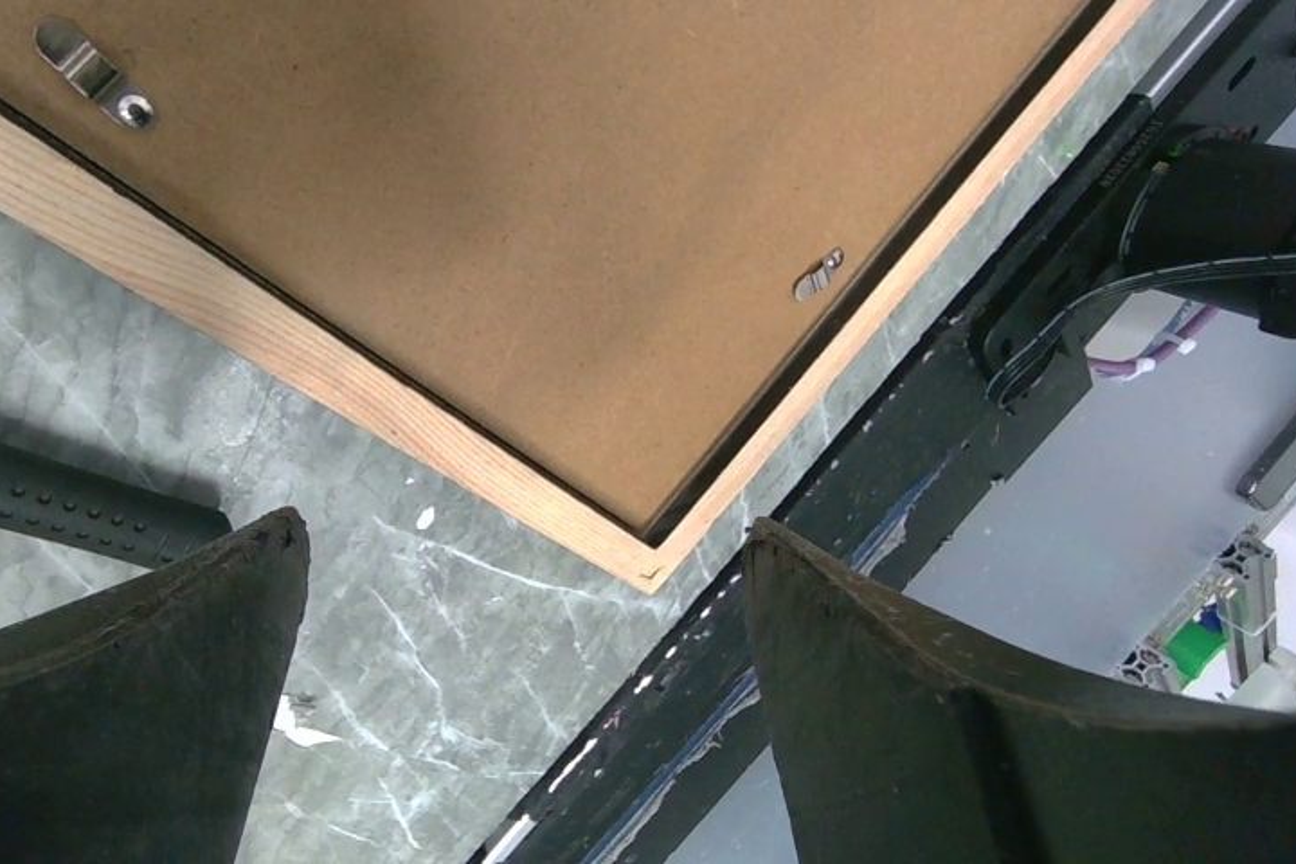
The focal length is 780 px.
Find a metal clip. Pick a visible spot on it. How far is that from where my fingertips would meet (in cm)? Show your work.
Where the fingertips would meet: pixel (524, 528), depth: about 14.9 cm
Metal clip: pixel (814, 279), depth: about 25.3 cm
Ahead = object depth - fingertip depth = 25.3 - 14.9 = 10.4 cm
Right of the fingertips: about 9.0 cm
Down from the fingertips: about -6.9 cm
Distance = sqrt(ahead^2 + right^2 + down^2) = sqrt(10.4^2 + 9.0^2 + (-6.9)^2) = 15.4 cm
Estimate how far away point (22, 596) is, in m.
0.193
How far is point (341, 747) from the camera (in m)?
0.268
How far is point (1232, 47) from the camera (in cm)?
31.2
